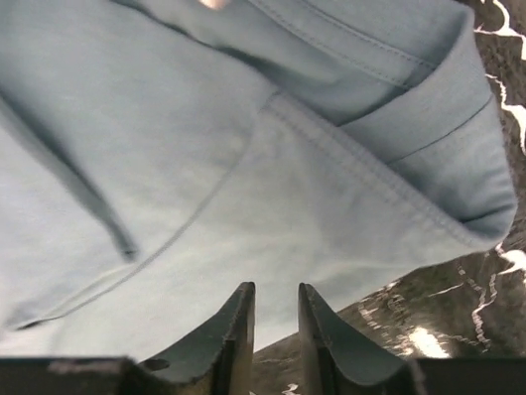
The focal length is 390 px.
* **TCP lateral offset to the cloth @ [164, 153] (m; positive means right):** -0.049
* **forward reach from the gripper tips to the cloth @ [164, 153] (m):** 0.059
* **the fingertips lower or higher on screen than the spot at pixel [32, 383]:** higher
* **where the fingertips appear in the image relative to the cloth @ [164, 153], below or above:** below
